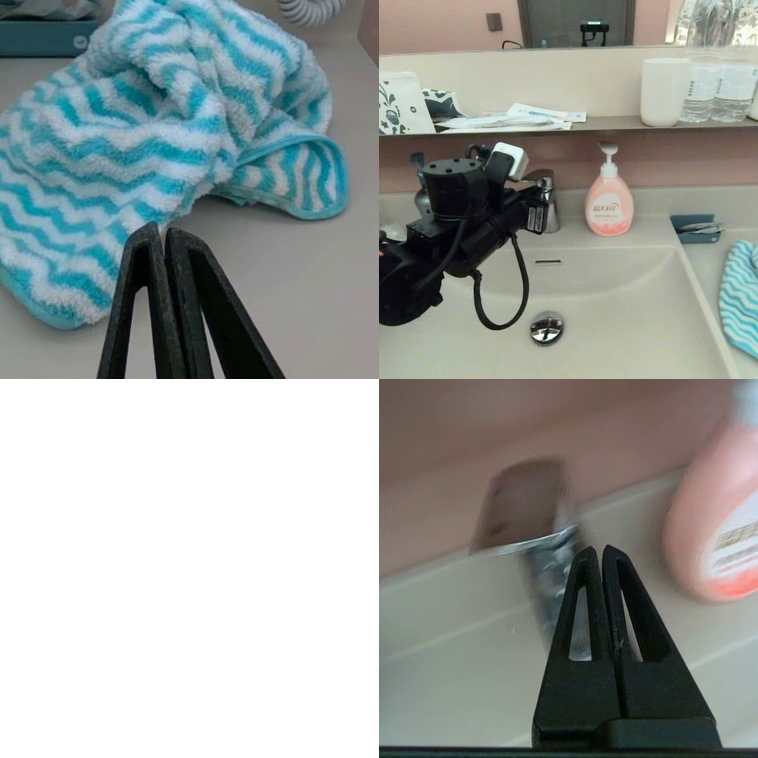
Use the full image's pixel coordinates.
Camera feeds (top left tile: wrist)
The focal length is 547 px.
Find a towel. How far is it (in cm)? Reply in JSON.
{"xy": [135, 144], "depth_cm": 27.2}
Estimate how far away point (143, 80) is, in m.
0.29
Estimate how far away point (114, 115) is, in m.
0.29
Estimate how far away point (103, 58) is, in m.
0.30
